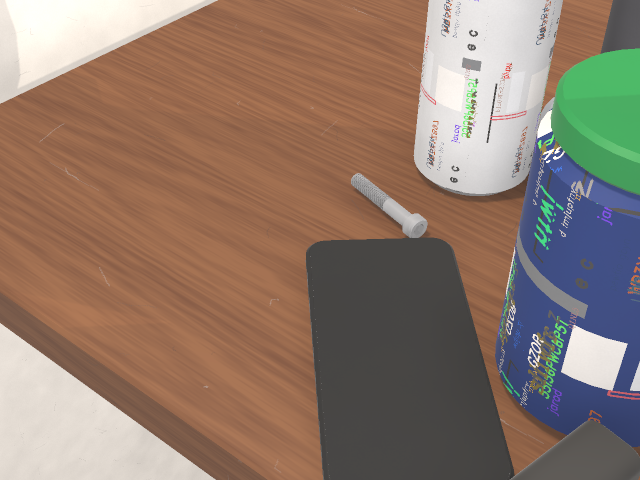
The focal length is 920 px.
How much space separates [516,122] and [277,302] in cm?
15.4

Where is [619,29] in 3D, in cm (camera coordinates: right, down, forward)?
(14.5, -10.2, 44.6)

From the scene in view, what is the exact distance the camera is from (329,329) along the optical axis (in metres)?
0.409

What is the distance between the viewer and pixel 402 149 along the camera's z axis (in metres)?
0.536

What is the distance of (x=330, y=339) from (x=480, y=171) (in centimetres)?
13.8

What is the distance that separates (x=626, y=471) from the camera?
1.073 feet

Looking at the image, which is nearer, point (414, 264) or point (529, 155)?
point (414, 264)

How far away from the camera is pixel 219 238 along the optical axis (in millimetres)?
470

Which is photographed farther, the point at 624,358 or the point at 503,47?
the point at 503,47

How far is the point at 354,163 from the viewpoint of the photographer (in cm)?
52.4

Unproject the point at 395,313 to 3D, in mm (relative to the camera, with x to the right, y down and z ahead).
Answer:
(34, 33, 418)

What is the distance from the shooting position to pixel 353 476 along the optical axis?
349mm

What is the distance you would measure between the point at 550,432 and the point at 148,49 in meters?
0.387

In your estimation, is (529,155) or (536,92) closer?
(536,92)

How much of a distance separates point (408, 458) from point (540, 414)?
5.9cm

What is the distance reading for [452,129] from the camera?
47.4 centimetres

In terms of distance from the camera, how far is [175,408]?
384 millimetres
